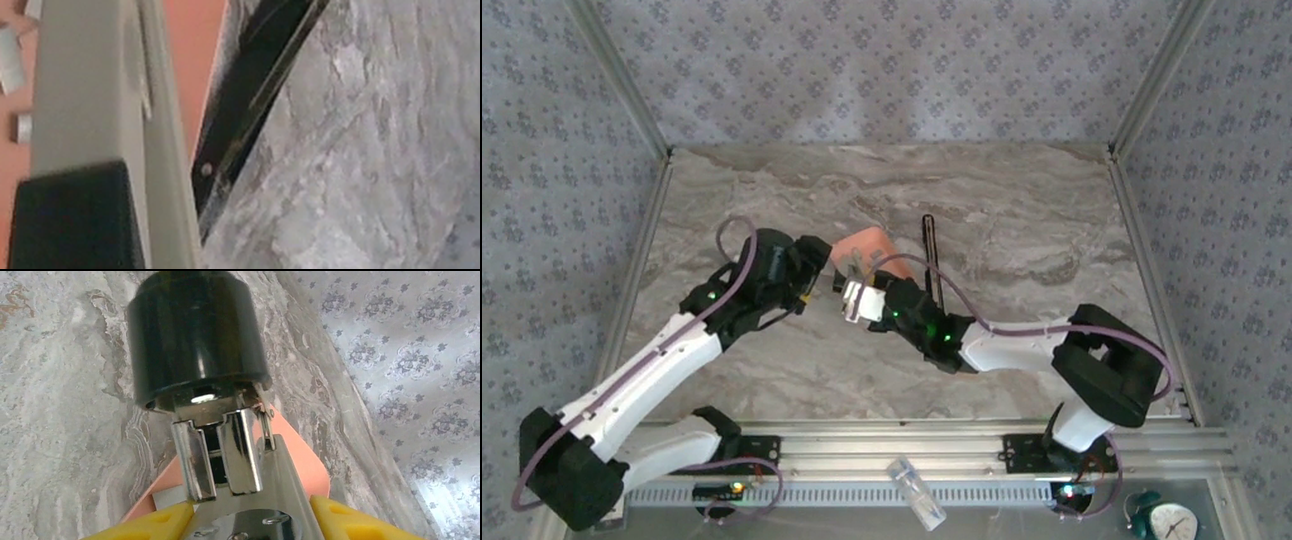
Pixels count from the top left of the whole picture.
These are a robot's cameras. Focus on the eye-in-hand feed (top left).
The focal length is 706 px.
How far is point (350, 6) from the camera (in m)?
0.504
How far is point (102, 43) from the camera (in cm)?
17.3
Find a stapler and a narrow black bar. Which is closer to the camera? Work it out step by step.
Stapler: pixel (97, 195), depth ≈ 14.4 cm
Narrow black bar: pixel (259, 78), depth ≈ 39.4 cm
Compare the depths: 14.4 < 39.4
Answer: stapler
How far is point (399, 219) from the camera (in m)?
0.653
